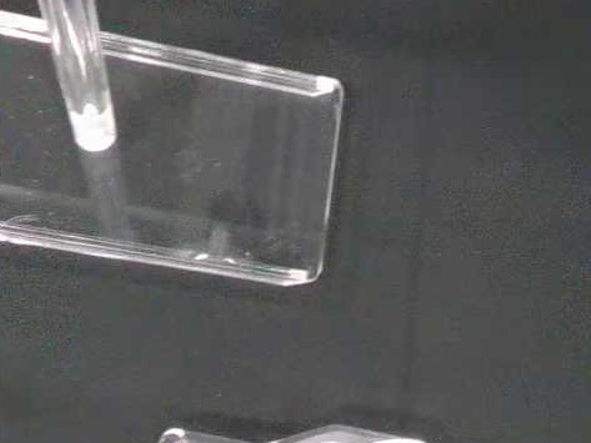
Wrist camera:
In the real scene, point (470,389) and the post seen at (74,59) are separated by 19.7 cm, point to point.
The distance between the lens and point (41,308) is 29.5 cm.
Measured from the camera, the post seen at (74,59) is 25.3 cm away.
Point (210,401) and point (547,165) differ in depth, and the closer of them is point (210,401).
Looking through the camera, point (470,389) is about 31.0 cm away.
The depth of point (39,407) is 28.3 cm.
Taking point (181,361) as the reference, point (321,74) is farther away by 5.6 cm.
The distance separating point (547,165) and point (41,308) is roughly 23.0 cm.
